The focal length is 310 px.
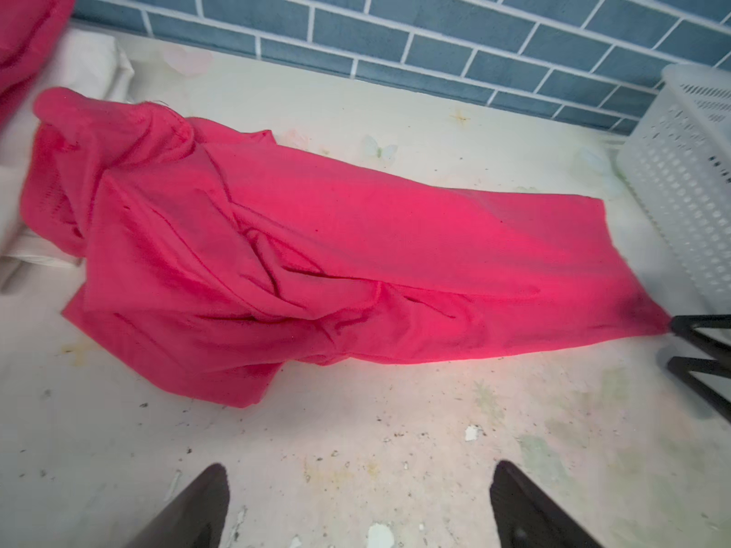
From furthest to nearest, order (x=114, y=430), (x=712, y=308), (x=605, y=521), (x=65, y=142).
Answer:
(x=712, y=308), (x=605, y=521), (x=65, y=142), (x=114, y=430)

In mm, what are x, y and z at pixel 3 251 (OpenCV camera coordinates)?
(-231, -14, 191)

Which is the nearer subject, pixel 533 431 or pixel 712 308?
pixel 533 431

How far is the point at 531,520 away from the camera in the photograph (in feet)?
0.222

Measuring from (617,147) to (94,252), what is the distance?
687mm

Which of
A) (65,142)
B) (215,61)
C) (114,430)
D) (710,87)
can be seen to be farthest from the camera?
(710,87)

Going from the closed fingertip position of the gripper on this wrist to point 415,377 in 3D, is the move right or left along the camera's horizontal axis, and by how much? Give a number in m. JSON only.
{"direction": "right", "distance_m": 0.045}

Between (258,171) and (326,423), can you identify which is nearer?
(326,423)

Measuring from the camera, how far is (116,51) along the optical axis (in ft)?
0.892

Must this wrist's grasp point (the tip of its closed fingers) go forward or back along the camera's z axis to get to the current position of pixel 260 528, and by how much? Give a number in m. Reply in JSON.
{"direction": "forward", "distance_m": 0.090}

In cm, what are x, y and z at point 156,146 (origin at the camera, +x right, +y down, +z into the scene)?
(-15.4, -8.7, 22.8)

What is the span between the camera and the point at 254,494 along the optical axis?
7.38 inches

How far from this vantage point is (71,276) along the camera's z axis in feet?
0.705

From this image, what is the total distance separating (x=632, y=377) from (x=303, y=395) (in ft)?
1.124

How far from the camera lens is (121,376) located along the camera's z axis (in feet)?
0.645

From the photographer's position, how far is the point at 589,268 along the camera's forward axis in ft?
1.165

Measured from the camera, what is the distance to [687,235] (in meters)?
0.405

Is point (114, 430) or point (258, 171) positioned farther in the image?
point (258, 171)

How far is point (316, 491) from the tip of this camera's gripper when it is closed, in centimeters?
13.7

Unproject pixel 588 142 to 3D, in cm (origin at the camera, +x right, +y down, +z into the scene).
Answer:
(35.0, -19.2, 50.7)

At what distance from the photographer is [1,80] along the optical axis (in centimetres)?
20.4

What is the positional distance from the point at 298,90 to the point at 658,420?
1.668 feet

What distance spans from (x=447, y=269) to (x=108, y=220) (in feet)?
0.854

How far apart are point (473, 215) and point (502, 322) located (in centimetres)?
10.9

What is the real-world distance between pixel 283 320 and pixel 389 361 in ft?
0.302

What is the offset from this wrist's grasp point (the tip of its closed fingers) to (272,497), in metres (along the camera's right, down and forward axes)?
(-0.057, 0.078, 0.099)

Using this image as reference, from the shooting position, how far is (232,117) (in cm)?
32.6
